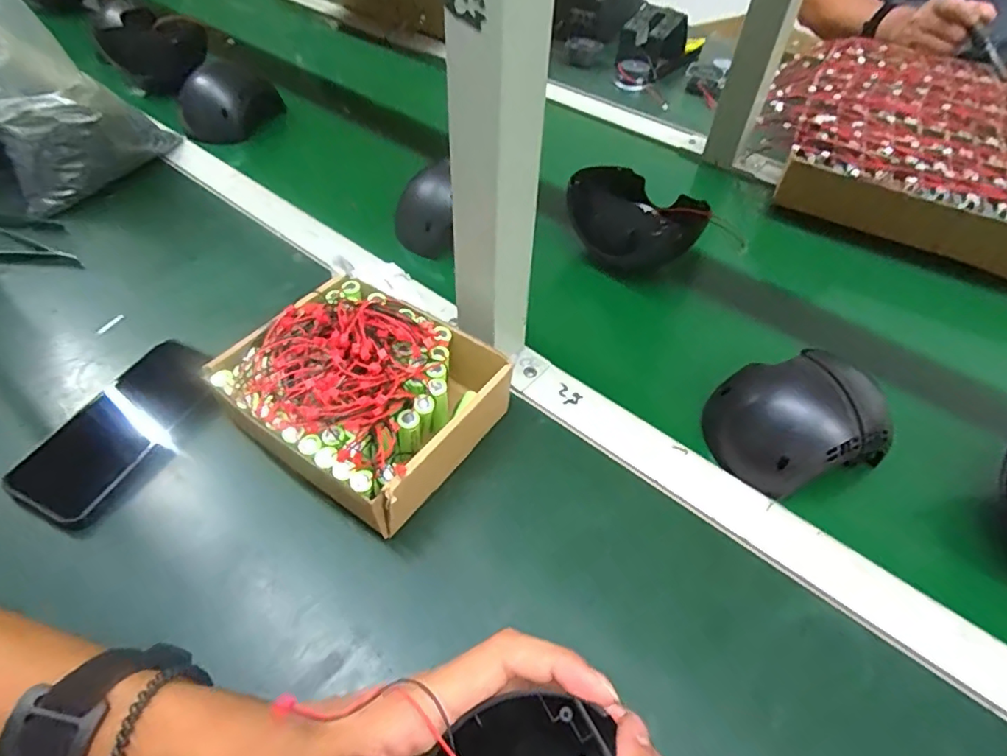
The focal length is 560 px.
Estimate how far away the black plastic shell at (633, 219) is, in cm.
52.8
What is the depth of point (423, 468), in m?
0.349
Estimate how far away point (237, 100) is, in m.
0.669
